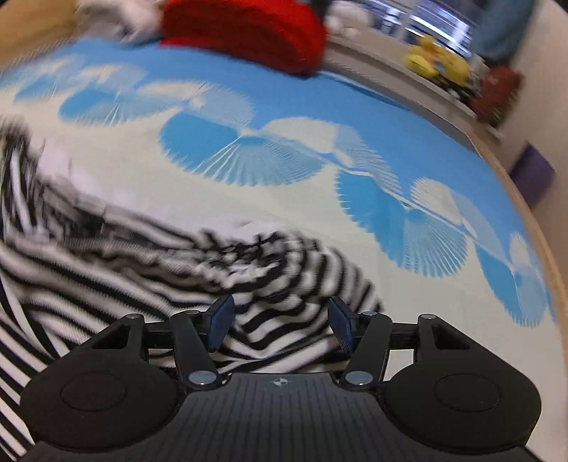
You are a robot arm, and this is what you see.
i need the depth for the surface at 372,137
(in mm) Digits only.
541
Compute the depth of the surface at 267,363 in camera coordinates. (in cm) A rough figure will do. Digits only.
18
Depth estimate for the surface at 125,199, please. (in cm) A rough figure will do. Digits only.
25
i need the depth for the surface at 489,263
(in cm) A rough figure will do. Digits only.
37
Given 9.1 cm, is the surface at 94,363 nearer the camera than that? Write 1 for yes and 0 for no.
1
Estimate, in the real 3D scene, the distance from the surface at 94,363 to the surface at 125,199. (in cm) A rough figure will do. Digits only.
24
